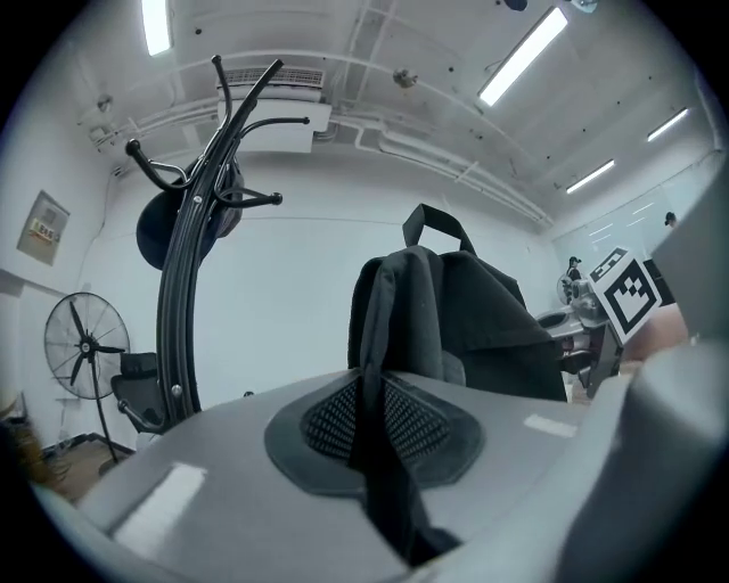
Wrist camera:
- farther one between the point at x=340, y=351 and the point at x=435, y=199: the point at x=435, y=199
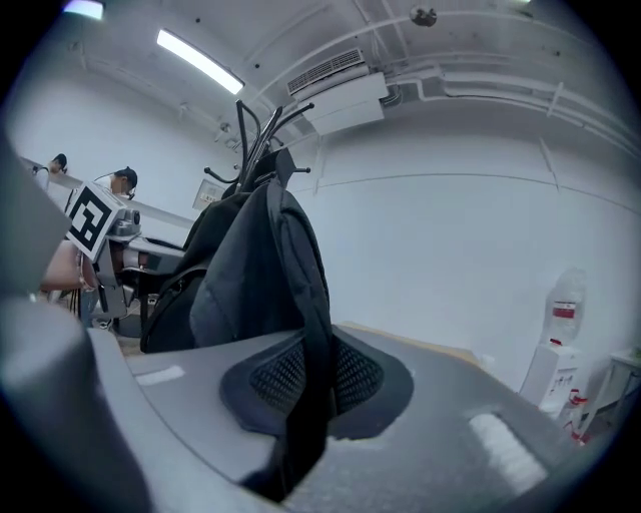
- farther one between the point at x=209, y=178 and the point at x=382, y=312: the point at x=209, y=178
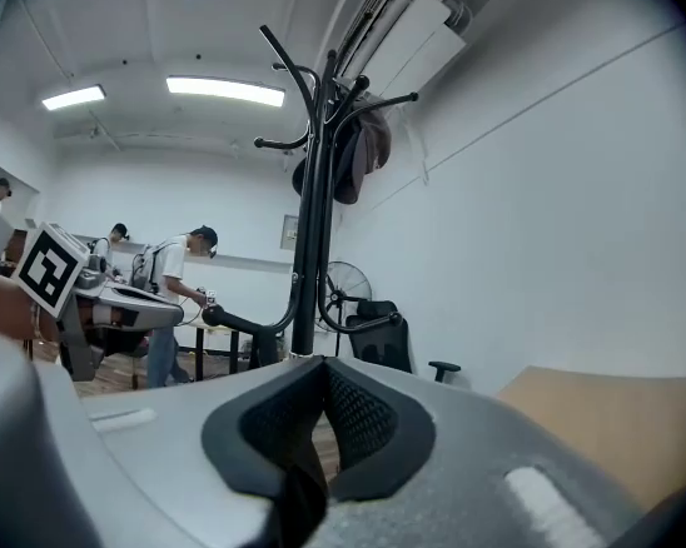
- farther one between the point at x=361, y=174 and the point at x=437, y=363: the point at x=437, y=363
